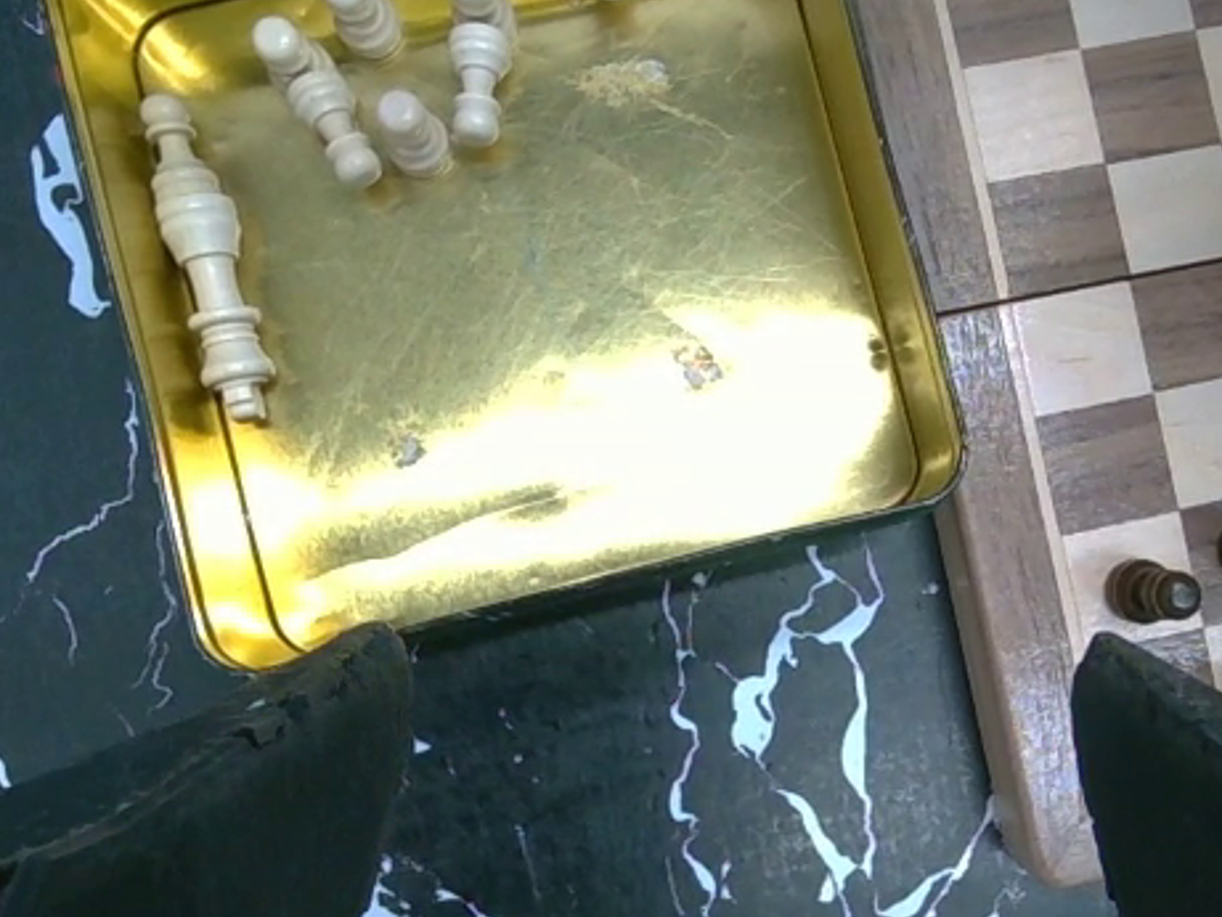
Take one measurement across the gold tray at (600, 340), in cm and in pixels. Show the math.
True span ~ 17.7 cm
Edges: (117, 301), (871, 114)
Apparent span = sqrt((871 - 117)**2 + (301 - 114)**2) = 777 px
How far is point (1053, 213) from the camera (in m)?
0.281
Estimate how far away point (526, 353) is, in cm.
29.2
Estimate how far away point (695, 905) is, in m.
0.296
